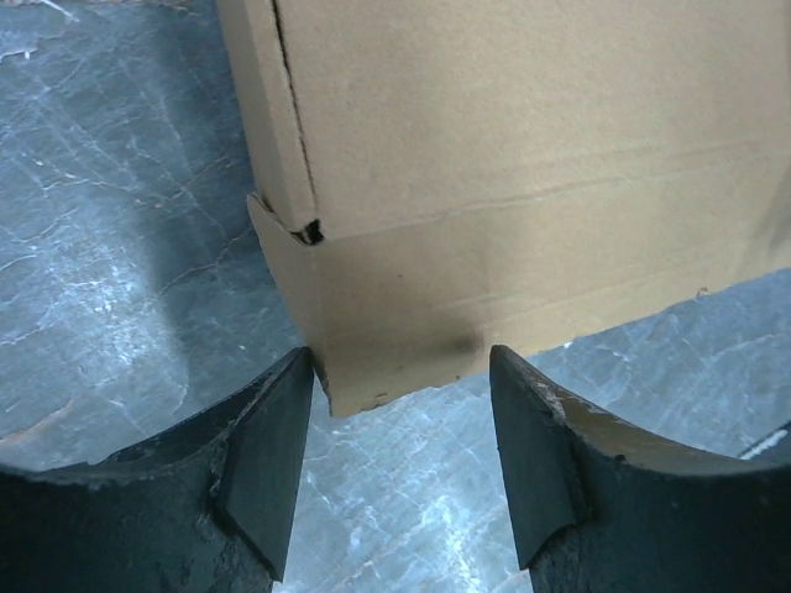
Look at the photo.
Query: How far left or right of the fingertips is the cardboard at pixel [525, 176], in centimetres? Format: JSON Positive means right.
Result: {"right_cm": 3.5}
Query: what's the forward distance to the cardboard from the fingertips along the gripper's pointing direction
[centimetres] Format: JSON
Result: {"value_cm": 2.5}
